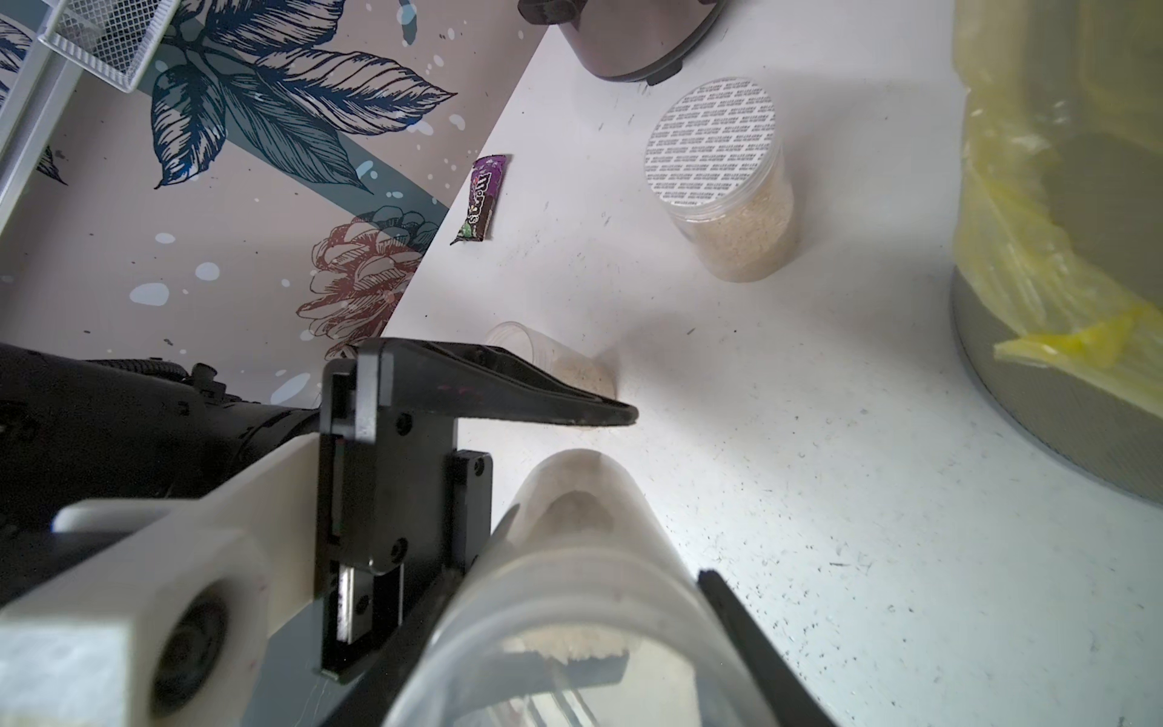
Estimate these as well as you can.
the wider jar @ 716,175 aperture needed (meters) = 0.079
